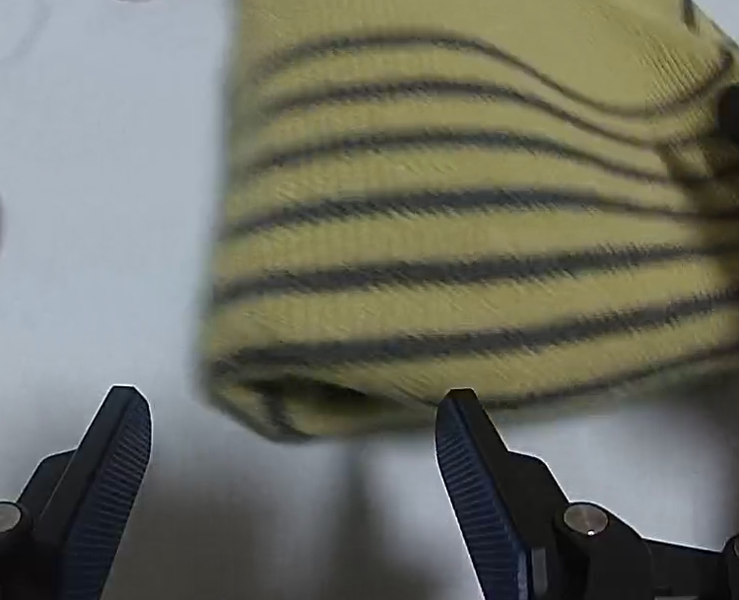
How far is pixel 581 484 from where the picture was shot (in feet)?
0.669

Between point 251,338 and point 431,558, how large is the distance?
0.093m

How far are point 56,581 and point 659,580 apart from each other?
3.21 inches

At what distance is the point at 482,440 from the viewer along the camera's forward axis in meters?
0.102

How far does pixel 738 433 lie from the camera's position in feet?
0.737

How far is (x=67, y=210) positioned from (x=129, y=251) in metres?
0.029

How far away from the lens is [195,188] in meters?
0.210

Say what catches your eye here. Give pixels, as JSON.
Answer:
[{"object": "sweater", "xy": [461, 170]}]

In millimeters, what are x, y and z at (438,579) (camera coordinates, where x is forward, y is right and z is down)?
(183, 24, 91)

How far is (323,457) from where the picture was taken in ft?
0.618

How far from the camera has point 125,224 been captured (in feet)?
0.655

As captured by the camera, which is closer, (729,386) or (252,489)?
(252,489)

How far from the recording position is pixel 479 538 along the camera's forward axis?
9.3 cm

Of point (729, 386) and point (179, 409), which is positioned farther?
point (729, 386)

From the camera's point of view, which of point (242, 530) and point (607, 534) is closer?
point (607, 534)

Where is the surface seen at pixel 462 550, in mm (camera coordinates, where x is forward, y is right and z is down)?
(188, 32, 83)

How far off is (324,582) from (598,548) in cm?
12.1

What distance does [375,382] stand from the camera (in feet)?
0.538
